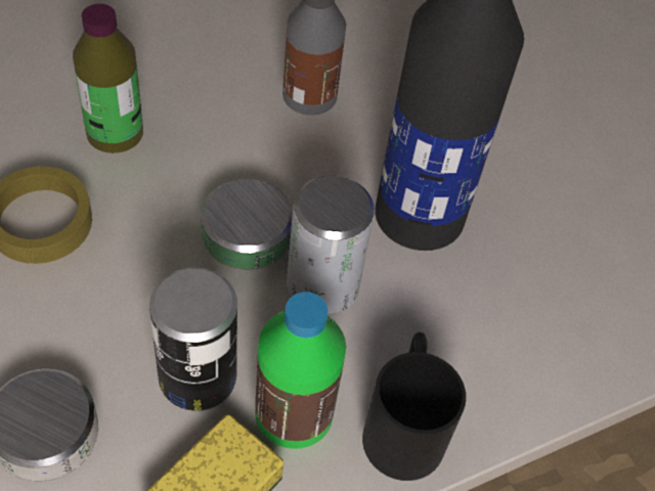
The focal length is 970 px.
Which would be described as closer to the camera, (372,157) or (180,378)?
(180,378)

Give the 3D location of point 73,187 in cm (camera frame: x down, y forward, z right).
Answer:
(-5.4, 90.0, -23.7)

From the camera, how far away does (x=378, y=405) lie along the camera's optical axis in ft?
2.38

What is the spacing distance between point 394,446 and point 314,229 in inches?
7.06

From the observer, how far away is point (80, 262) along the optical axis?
0.88 m

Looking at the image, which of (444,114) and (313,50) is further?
(313,50)

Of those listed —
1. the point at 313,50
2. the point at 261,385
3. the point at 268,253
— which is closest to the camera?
the point at 261,385

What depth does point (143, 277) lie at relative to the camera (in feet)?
2.88

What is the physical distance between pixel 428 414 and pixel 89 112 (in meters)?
0.42

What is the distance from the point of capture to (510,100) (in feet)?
3.43

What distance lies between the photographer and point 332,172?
96.8 centimetres

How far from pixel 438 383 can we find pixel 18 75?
0.56m

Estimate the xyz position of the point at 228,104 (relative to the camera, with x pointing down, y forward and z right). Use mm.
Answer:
(-147, 1010, -103)

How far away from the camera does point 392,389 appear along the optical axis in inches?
31.14

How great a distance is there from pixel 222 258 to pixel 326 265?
0.404 feet

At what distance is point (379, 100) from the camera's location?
1.03 m

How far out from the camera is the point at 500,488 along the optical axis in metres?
1.60
